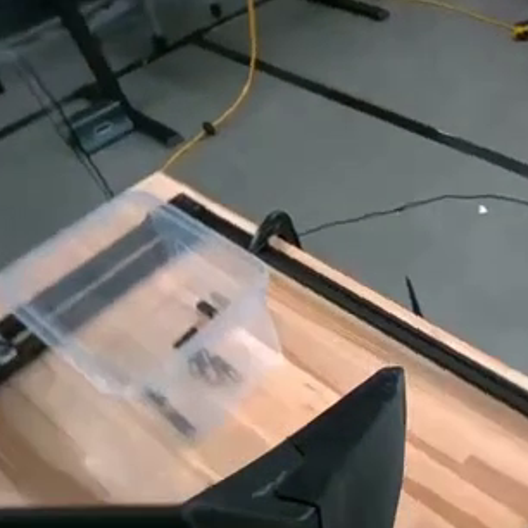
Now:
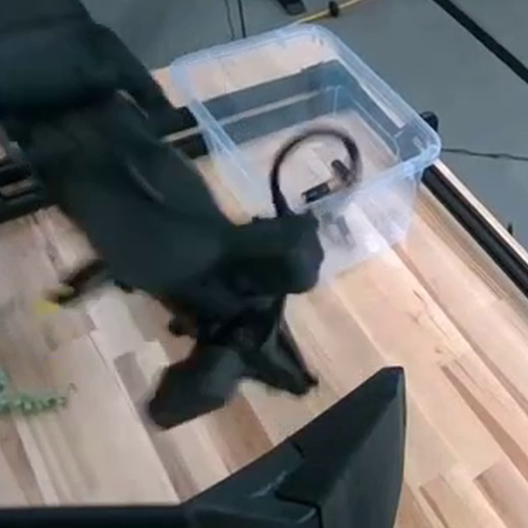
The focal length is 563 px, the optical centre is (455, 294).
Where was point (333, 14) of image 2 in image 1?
[211, 133]
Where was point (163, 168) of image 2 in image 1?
moved
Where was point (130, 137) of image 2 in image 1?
moved
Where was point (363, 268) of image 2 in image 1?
[252, 380]
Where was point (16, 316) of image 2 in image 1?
out of view
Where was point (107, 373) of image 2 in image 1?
out of view
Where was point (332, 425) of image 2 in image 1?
on the gripper
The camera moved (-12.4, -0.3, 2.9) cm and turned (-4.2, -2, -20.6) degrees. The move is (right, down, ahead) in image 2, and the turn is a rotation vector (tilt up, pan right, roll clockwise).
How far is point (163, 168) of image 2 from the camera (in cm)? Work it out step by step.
Same point in image 1: it moved, so can't triangulate
Depth by eye ≈ 26.2 cm
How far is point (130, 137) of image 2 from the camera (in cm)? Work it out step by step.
Same point in image 1: it moved, so can't triangulate
Depth by eye ≈ 26.8 cm
